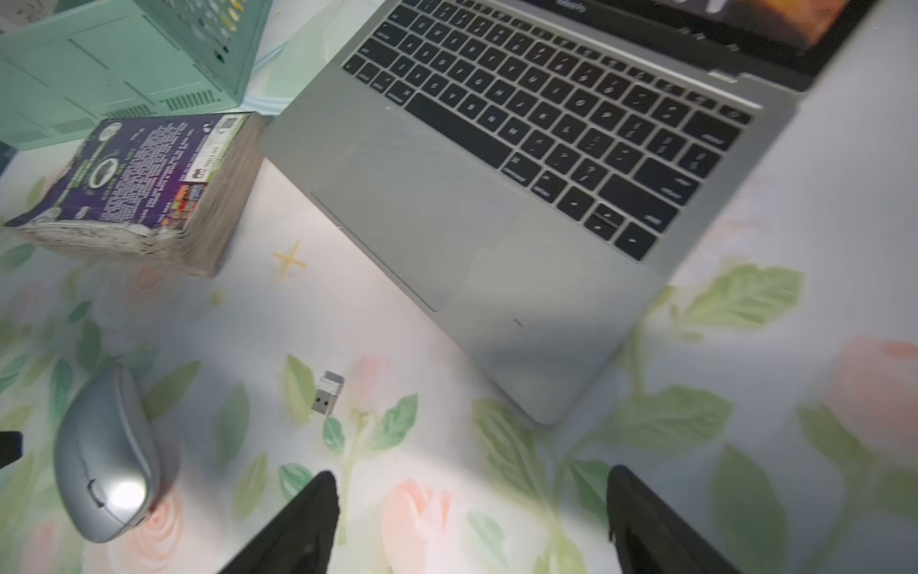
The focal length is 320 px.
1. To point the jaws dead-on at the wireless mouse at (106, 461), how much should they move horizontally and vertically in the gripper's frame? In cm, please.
It's 22.8 centimetres to the left and 9.0 centimetres down in the gripper's frame.
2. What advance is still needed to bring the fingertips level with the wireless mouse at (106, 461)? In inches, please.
Close to 3.0 inches.
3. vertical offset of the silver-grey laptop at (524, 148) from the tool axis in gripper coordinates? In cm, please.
Shift 7.5 centimetres up.
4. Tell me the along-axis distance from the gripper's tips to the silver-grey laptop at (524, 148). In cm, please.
Still 16.3 centimetres.
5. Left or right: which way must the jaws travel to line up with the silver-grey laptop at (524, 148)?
Right!
